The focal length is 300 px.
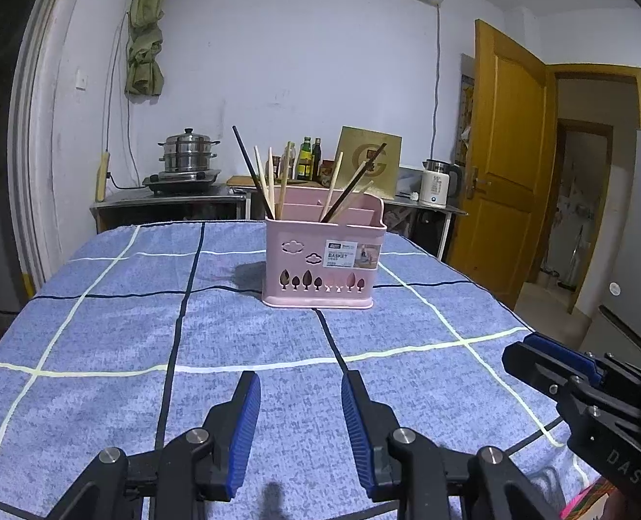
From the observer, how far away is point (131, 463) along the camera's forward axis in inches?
2.18

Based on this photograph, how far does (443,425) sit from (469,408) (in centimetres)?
4.0

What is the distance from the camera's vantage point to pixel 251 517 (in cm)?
12.4

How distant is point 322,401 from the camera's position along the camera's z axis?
228 millimetres

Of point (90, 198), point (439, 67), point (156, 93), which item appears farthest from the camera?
point (439, 67)

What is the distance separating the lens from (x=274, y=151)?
1633 mm

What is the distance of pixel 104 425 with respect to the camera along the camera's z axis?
0.158 meters

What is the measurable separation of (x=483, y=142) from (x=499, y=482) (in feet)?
5.861

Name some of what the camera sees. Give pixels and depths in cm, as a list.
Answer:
- blue checked tablecloth (112, 330): 26.7 cm
- pink basket (323, 261): 36.2 cm

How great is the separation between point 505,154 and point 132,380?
194.3 centimetres

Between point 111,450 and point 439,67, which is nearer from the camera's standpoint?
point 111,450

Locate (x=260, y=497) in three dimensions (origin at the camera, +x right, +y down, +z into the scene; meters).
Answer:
(-0.036, 0.145, 0.139)

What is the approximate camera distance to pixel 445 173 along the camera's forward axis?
4.549ft

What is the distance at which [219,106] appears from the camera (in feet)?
4.853

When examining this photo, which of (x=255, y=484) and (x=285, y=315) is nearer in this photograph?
(x=255, y=484)

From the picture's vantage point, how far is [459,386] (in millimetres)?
257

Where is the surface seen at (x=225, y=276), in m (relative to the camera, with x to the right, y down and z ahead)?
(-0.140, 0.023, 0.426)

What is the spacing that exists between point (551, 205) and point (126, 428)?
373.0 centimetres
